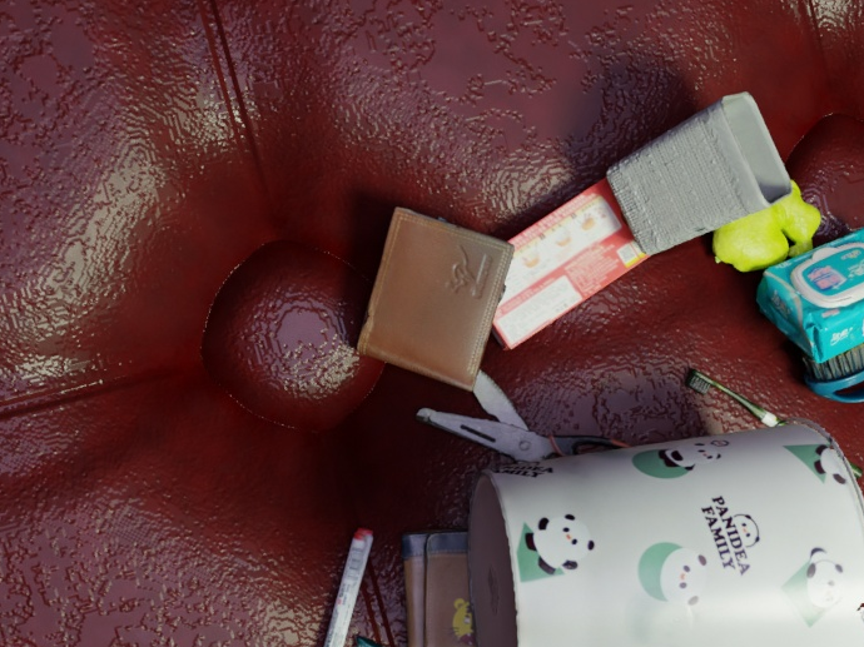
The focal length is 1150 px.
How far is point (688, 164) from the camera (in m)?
0.88
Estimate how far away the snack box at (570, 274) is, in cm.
95.0
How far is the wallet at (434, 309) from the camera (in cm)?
90.8
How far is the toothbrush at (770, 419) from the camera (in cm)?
100.8
